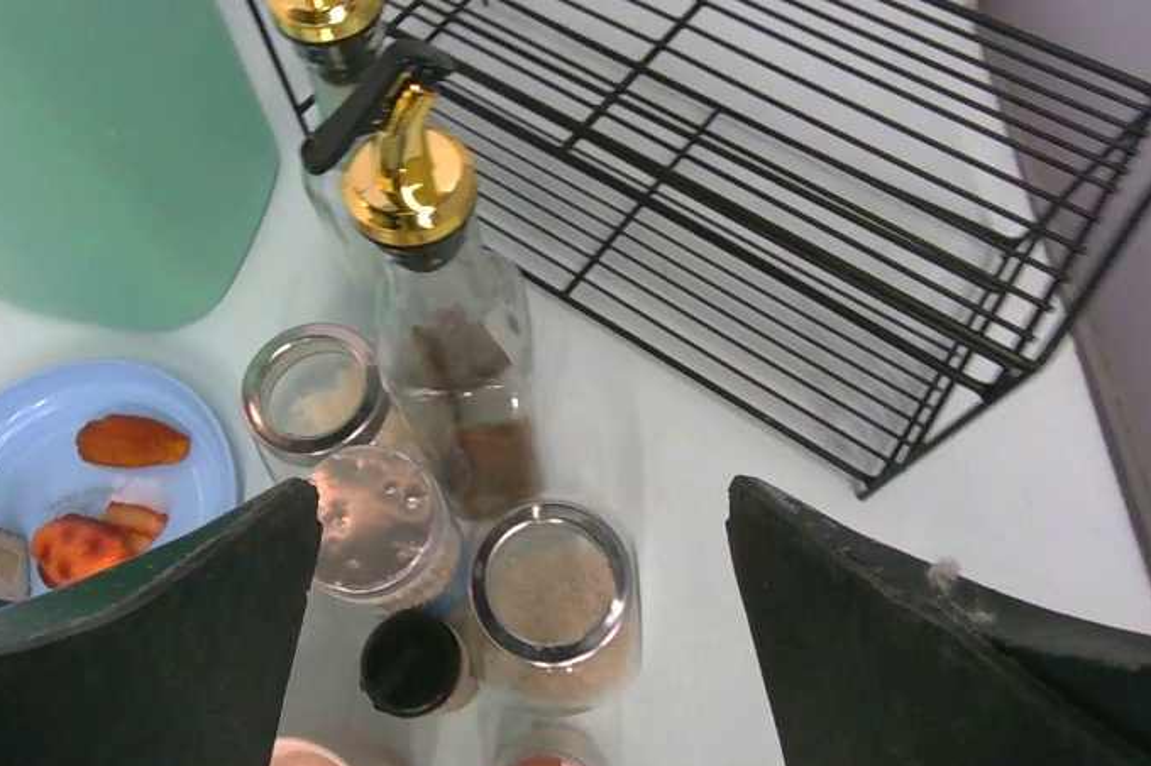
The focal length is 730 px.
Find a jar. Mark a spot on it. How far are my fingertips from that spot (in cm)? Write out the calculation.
Where the fingertips would meet: pixel (521, 493), depth ≈ 14.9 cm
Jar: pixel (556, 562), depth ≈ 30.4 cm
Forward = object depth − fingertip depth = 30.4 − 14.9 = 15.5 cm
Right of the fingertips ≈ 1.4 cm
Down from the fingertips ≈ 4.7 cm
Total distance = √(forward² + right² + down²) = √(15.5² + 1.4² + 4.7²) = 16.3 cm
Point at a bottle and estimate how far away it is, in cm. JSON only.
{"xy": [456, 325], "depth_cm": 22.4}
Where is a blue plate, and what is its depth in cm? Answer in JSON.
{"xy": [7, 477], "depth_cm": 43.7}
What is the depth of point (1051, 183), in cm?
48.4
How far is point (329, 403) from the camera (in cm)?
33.9
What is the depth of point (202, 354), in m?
0.467
